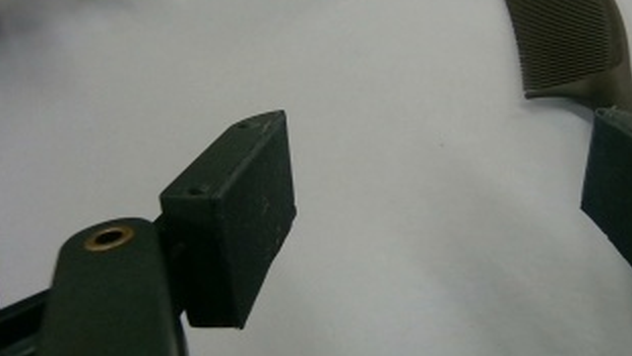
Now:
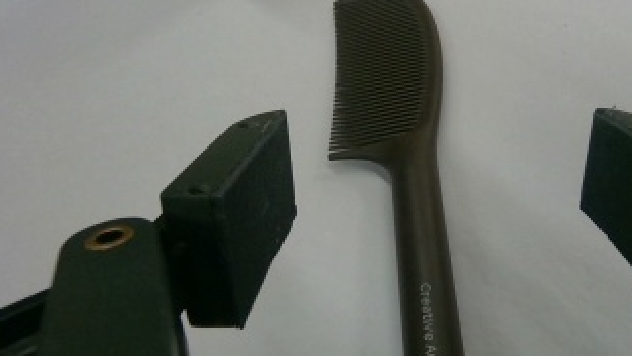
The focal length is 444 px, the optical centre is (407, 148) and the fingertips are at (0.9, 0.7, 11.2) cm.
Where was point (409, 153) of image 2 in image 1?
[604, 90]
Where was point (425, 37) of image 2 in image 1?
out of view
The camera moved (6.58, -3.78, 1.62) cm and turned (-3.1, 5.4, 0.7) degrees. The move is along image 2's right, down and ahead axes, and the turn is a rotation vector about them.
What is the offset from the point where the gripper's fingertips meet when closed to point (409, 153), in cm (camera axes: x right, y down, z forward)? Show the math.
Same point in image 1: (604, 90)
Lens distortion: small
With the camera's turn undone = (604, 90) rotated by (3.1, -5.4, -0.7) degrees = (556, 66)
Parallax in x = 556 - 409 = 147 px
Pixels from centre = 556 - 407 = 149 px
Depth = (focal length * move right - pixels from centre * move ahead) / parallax = (444 * 6.58 - 149 * 1.62) / 147 = (2921.52 - 241.38) / 147 = 2680.14 / 147 = 18.2 cm
Right of the camera = (x - centre x) * depth / focal length = (409 - 407) * 18.2 / 444 = 0.1 cm
Down from the camera = (y - centre y) * depth / focal length = (153 - 148) * 18.2 / 444 = 0.2 cm
From the fingertips = (right, down, depth) - fingertips = (0.1, 0.2, 18.2) - (0.9, 0.7, 11.2) = (-0.8, -0.5, 7.0) cm
Would the fingertips close on that exact spot? no
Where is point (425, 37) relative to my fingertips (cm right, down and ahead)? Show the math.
Same point in image 1: out of view, so can't triangulate
Depth by eye: about 21.2 cm
Right of the camera = (x - centre x) * depth / focal length = (425 - 407) * 21.2 / 444 = 0.9 cm
Down from the camera = (y - centre y) * depth / focal length = (37 - 148) * 21.2 / 444 = -5.3 cm
From the fingertips = (right, down, depth) - fingertips = (0.9, -5.3, 21.2) - (0.9, 0.7, 11.2) = (0.0, -6.0, 10.0) cm
Would the fingertips close on that exact spot? no
